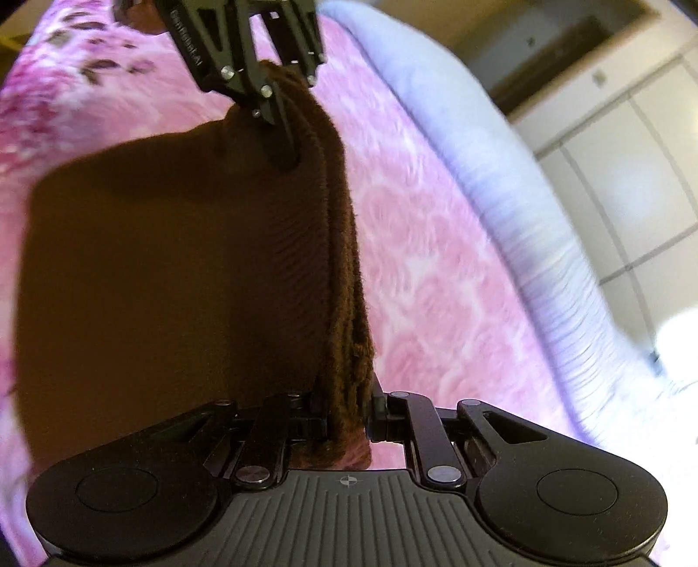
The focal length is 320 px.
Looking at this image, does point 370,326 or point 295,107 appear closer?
point 295,107

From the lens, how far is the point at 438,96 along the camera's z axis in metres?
0.634

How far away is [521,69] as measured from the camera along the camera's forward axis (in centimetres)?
177.8

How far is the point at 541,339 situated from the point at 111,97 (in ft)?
2.504

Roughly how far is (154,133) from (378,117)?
433 millimetres

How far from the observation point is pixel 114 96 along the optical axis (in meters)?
0.221

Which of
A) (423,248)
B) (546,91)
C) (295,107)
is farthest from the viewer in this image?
(546,91)

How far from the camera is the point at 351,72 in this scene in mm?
604

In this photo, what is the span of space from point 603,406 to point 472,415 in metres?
0.656

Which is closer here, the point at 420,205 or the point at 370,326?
the point at 370,326

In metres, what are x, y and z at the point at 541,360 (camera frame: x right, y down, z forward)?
(0.351, 0.107, 0.532)

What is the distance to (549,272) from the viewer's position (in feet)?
1.793

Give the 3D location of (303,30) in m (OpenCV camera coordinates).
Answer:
(-0.031, -0.169, 0.148)

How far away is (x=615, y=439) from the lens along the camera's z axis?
18.39 inches

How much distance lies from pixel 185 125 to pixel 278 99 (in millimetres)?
204

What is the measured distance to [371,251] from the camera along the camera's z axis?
355 millimetres

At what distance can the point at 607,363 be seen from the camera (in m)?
0.524
